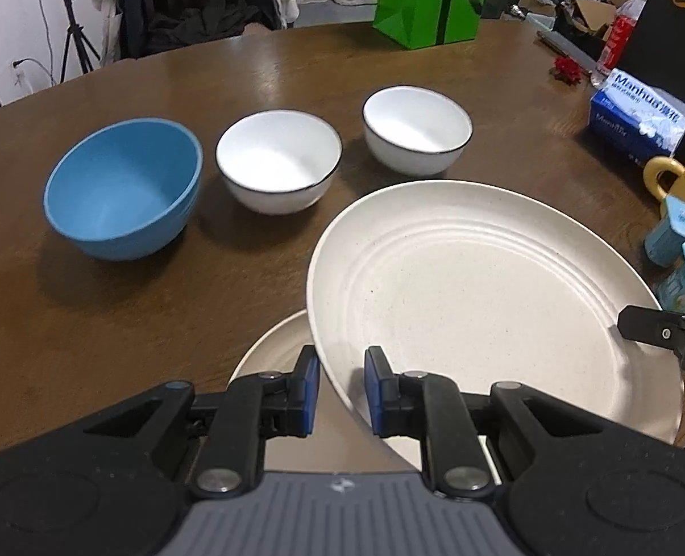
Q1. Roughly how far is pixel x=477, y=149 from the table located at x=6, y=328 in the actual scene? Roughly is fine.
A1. approx. 55 cm

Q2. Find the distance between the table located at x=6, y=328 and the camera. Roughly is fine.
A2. approx. 30 cm

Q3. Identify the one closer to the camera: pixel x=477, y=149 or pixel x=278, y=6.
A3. pixel x=477, y=149

